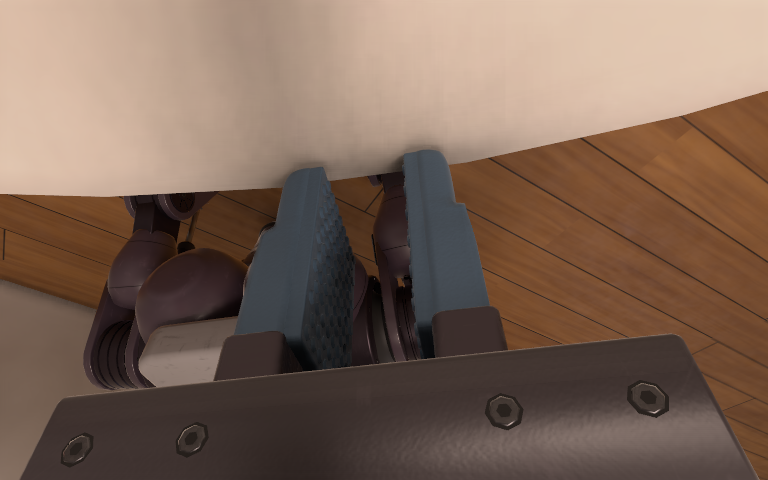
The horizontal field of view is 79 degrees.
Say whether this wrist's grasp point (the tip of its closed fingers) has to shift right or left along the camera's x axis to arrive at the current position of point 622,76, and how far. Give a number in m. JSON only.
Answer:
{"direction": "right", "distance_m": 0.051}

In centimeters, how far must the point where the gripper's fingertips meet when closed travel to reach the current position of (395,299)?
45.0

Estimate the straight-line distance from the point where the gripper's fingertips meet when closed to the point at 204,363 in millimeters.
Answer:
419

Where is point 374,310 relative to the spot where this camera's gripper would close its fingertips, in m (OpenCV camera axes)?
(-0.009, 0.092, 0.422)

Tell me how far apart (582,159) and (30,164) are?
1.033 meters

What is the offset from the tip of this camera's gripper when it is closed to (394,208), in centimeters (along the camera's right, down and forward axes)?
(1.5, -3.2, 45.6)

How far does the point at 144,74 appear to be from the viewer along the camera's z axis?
0.098m

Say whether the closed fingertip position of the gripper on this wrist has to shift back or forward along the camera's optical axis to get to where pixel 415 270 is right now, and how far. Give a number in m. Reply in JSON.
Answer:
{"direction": "back", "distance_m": 0.042}

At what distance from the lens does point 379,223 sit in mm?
590

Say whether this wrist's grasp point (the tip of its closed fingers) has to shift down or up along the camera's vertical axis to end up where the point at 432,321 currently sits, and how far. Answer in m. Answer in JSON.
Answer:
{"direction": "down", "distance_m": 0.022}

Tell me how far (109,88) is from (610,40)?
4.10 inches

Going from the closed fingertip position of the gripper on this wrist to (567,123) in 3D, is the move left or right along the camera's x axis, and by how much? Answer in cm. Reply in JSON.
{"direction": "right", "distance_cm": 4.6}

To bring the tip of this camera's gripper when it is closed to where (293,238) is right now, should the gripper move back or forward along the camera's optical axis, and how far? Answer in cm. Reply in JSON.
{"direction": "back", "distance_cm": 3.1}

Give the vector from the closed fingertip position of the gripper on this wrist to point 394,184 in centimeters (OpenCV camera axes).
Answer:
(1.6, -6.6, 48.6)

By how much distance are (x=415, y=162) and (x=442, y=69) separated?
0.024 m

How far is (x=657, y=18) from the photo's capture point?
0.087 m

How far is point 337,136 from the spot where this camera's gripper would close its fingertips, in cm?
3.0

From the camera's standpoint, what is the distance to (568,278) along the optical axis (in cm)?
126.5

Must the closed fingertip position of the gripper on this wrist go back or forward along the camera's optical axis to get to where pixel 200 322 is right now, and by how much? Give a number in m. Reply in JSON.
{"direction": "forward", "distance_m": 0.372}

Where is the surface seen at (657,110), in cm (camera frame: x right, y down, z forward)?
(6.5, -3.1, 11.0)
